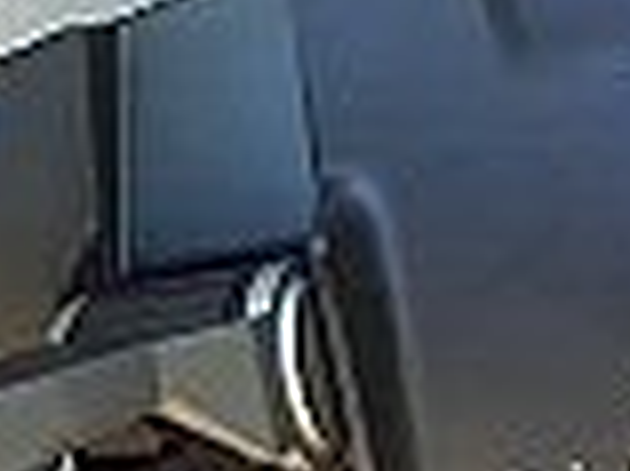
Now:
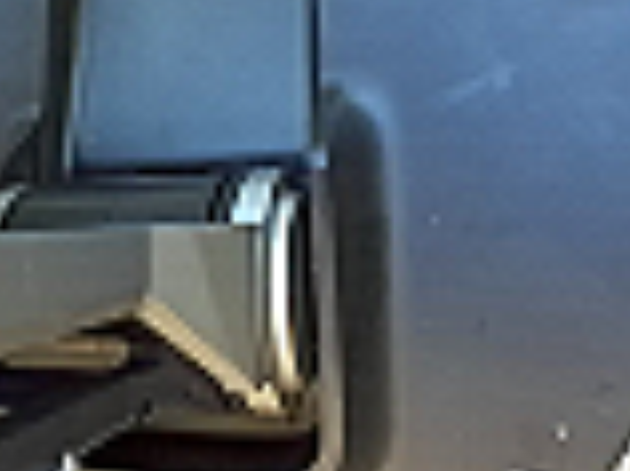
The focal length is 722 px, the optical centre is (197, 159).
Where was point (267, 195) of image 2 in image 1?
[272, 288]
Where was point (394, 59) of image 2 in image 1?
[380, 149]
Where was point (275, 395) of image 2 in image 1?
[303, 457]
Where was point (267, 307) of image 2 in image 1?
[281, 384]
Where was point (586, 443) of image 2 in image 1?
[600, 469]
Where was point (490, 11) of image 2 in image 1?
[454, 96]
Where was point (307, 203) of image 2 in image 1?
[314, 285]
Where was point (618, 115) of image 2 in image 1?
[577, 174]
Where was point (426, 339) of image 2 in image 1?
[442, 393]
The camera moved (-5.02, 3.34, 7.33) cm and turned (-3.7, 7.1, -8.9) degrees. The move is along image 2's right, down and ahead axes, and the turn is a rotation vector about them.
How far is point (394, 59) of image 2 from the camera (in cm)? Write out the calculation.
Same point in image 1: (380, 149)
Lens distortion: small
With the camera's turn undone = (380, 149) rotated by (3.7, -7.1, 8.9) degrees = (291, 124)
Parallax in x = 291 - 394 = -103 px
Pixels from centre = 291 - 197 = 94 px
Depth = (focal length * move right - pixels from centre * move ahead) / parallax = (722 * (-5.02) - 94 * 7.33) / (-103) = (-3624.44 - 689.02) / (-103) = -4313.46 / (-103) = 41.9 cm
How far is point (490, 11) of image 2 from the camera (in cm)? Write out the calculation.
Same point in image 1: (454, 96)
Lens distortion: small
With the camera's turn undone = (454, 96) rotated by (3.7, -7.1, 8.9) degrees = (368, 85)
Parallax in x = 368 - 490 = -122 px
Pixels from centre = 368 - 197 = 171 px
Depth = (focal length * move right - pixels from centre * move ahead) / parallax = (722 * (-5.02) - 171 * 7.33) / (-122) = (-3624.44 - 1253.43) / (-122) = -4877.87 / (-122) = 40.0 cm
